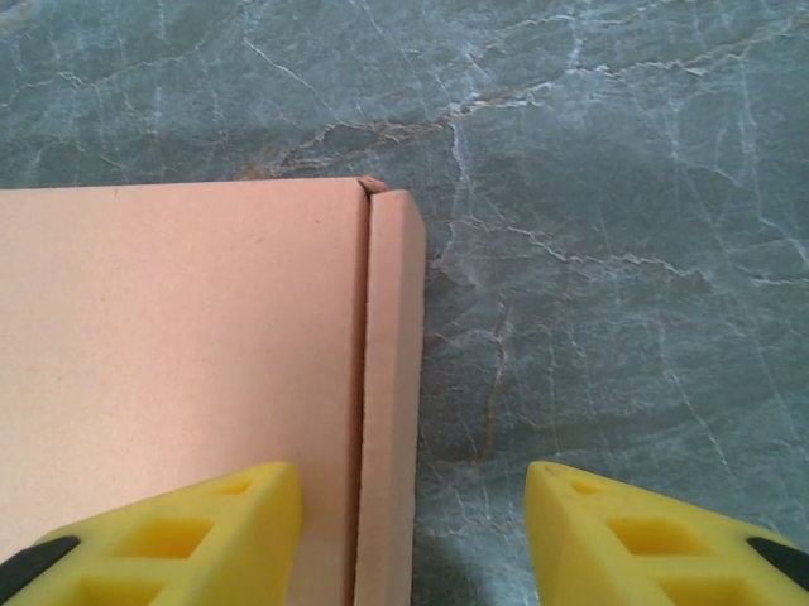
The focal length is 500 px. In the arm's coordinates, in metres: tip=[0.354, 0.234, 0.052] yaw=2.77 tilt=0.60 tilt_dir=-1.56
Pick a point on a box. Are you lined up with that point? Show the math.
Box: at (177, 354)
Spot straight below the gripper: (423, 471)
Gap right in the picture: about -0.048 m
Gap up in the picture: about 0.024 m
Picture right, in the arm's axes = (cos(yaw), sin(yaw)) = (cos(2.77), sin(2.77)) = (-0.932, 0.363)
Picture up, in the arm's axes = (-sin(yaw), cos(yaw)) = (-0.363, -0.932)
Move = gap right * picture right + gap up * picture up = -0.048 * (-0.932, 0.363) + 0.024 * (-0.363, -0.932) = (0.036, -0.040) m
Target = tip + move = (0.354, 0.234) + (0.036, -0.040) = (0.390, 0.194) m
Distance to move = sqrt(0.036^2 + (-0.040)^2) = 0.054 m
Lined up (within 0.02 m)? 0.054 >= 0.02, so no
